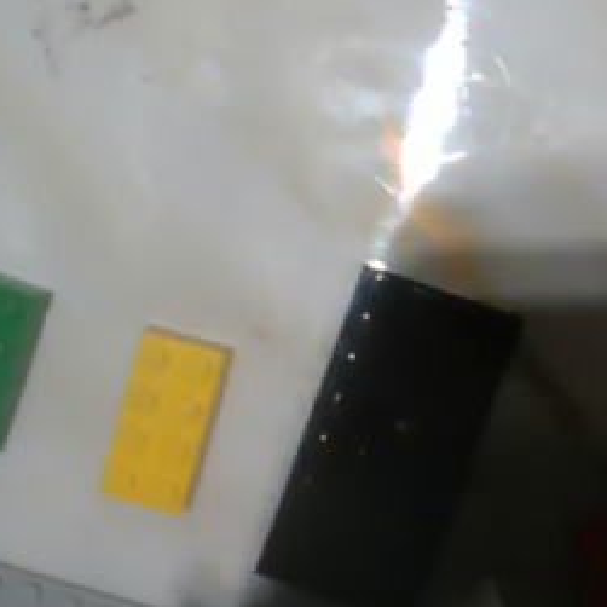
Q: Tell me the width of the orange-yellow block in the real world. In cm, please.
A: 1.6 centimetres
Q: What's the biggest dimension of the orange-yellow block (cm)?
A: 3.2 centimetres
